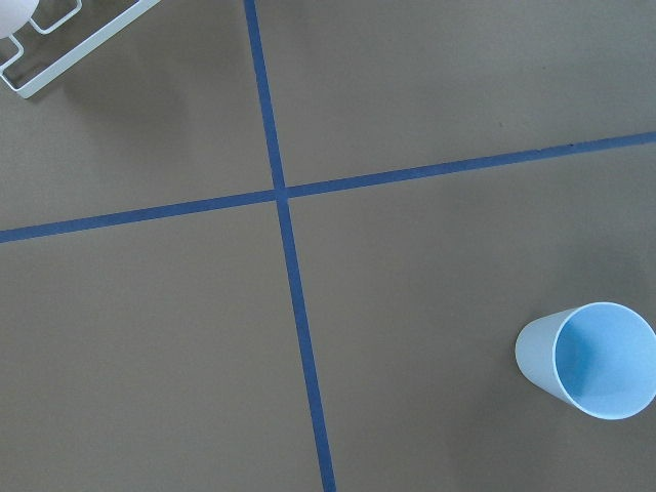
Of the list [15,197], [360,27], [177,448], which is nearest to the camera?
[177,448]

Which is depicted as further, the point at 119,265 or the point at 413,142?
the point at 413,142

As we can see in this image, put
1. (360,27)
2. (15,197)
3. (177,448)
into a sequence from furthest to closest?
(360,27) → (15,197) → (177,448)

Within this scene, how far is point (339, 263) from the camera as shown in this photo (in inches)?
15.82

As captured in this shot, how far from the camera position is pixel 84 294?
387mm

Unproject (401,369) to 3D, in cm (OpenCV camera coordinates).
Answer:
(5.9, 9.9, 39.0)

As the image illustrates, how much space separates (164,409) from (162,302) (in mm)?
84

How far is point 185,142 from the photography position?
41.2 centimetres

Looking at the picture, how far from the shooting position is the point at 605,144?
0.432 meters

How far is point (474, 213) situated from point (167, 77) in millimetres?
295

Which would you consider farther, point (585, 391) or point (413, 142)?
point (413, 142)

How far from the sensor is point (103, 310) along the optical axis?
0.386 metres

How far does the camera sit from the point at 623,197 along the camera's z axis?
0.424m

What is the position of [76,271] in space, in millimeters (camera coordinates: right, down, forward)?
(-206, 18, 390)

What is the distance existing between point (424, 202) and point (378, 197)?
0.040m

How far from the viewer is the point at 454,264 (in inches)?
16.01

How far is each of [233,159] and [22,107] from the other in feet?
0.616

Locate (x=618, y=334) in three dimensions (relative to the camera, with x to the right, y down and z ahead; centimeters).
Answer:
(21.9, 6.5, 35.9)

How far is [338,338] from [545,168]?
9.37 inches

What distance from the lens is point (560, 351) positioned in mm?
397

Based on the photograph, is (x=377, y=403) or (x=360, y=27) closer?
(x=377, y=403)

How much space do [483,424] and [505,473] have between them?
0.133ft

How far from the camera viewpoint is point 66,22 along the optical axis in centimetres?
41.9
